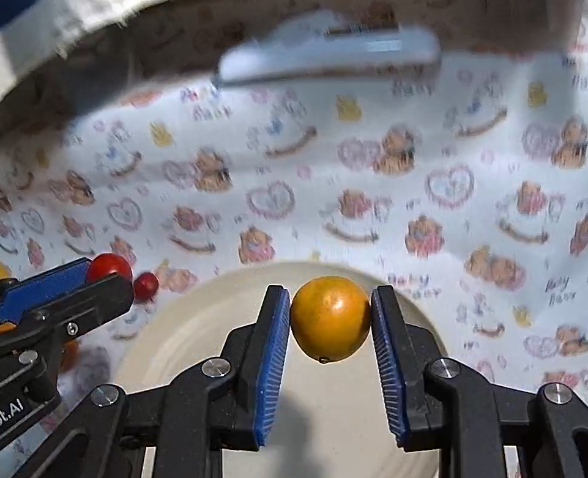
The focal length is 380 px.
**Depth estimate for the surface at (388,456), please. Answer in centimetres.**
16.3 centimetres.

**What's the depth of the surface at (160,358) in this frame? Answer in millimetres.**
228 millimetres.

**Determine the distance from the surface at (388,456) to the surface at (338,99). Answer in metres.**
0.207 metres.

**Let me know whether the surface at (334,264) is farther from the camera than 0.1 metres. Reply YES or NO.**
YES.

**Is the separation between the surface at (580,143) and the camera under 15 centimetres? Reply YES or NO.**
NO.

